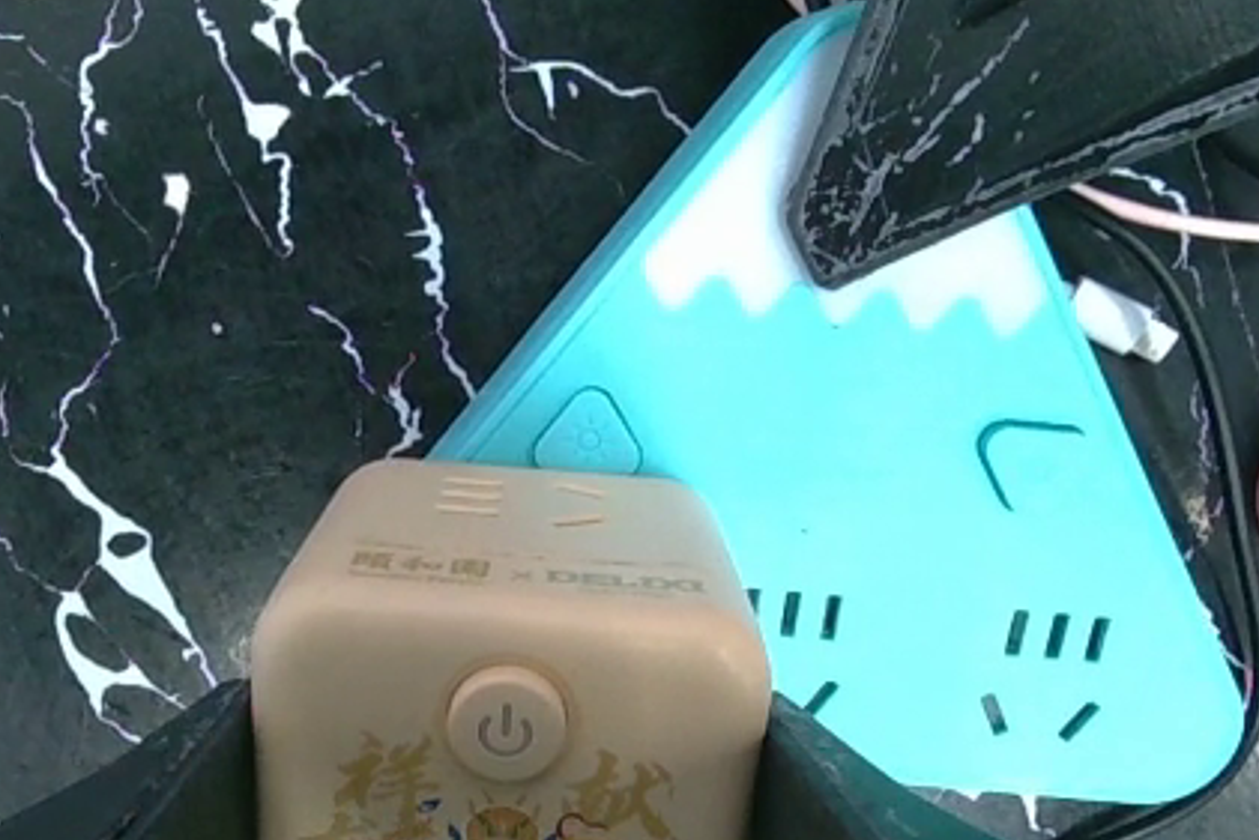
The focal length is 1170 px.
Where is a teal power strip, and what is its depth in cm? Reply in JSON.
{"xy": [886, 485], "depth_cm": 17.5}
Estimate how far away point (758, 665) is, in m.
0.12
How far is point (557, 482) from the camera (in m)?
0.16
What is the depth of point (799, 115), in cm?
15.8
